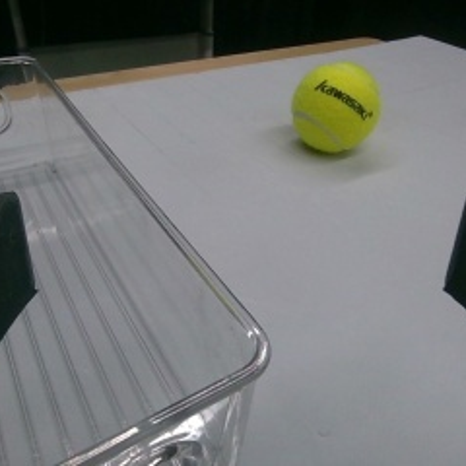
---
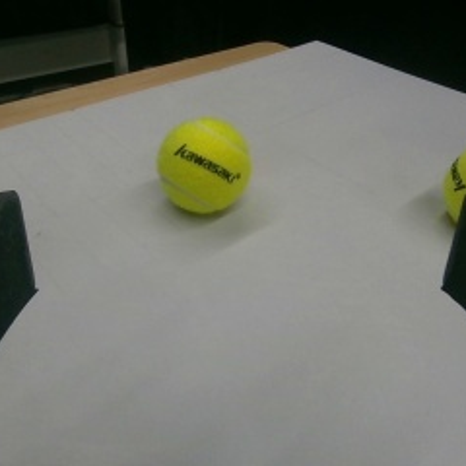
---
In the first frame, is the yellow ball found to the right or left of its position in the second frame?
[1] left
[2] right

[2]

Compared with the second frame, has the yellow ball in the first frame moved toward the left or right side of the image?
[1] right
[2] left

[1]

